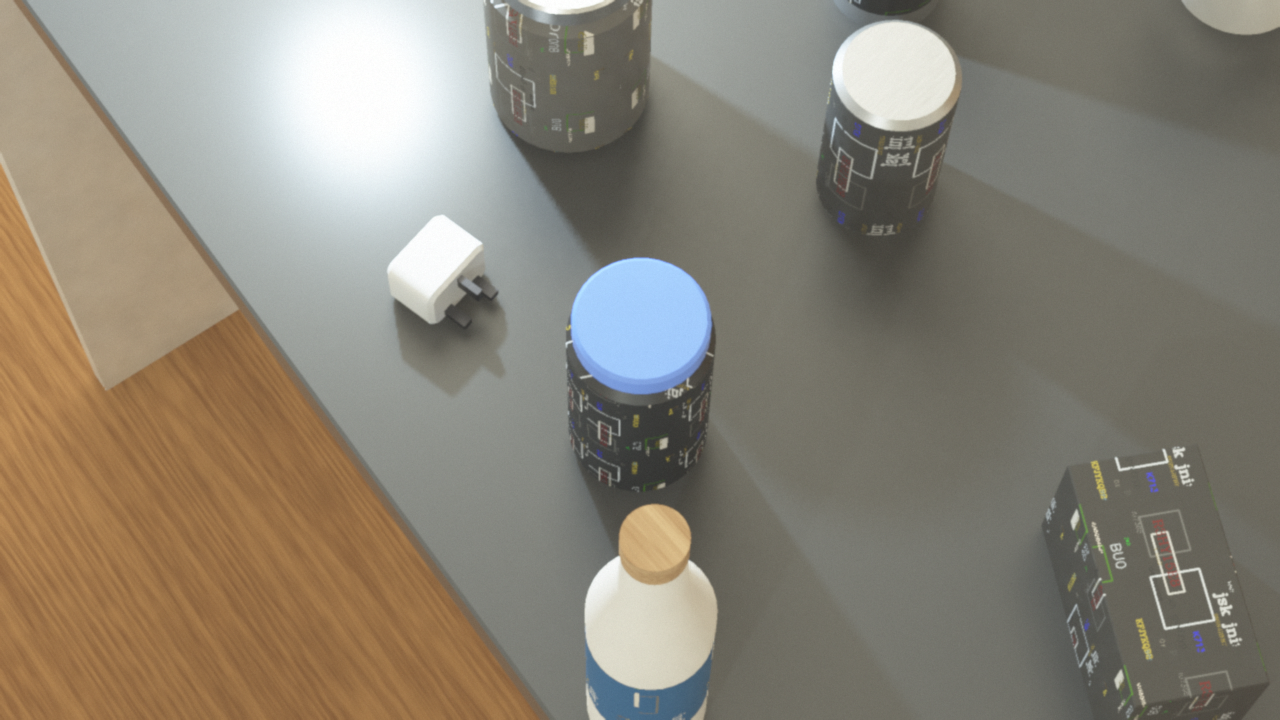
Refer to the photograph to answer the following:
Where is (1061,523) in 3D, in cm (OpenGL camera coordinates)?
(21.2, -8.2, -125.5)

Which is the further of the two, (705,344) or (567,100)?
(567,100)

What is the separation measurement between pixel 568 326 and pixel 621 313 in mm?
32

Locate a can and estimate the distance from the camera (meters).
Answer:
[887,126], 1.261 meters

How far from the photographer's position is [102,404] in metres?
2.313

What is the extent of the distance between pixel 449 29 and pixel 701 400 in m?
0.314

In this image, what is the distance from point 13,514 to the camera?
89.22 inches

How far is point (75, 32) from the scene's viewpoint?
1417 millimetres

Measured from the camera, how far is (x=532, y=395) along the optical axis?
4.350ft

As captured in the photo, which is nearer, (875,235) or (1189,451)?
(1189,451)

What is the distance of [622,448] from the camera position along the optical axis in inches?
49.12

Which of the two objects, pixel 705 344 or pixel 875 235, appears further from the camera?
pixel 875 235

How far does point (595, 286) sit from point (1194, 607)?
0.325 m

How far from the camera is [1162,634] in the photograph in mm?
1188

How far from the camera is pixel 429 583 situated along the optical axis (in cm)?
224.4

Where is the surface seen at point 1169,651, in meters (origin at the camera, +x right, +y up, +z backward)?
(0.251, -0.138, -1.184)

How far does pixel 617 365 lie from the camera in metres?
1.184

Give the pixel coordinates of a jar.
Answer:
(639, 374)

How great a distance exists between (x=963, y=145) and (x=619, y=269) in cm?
27.9
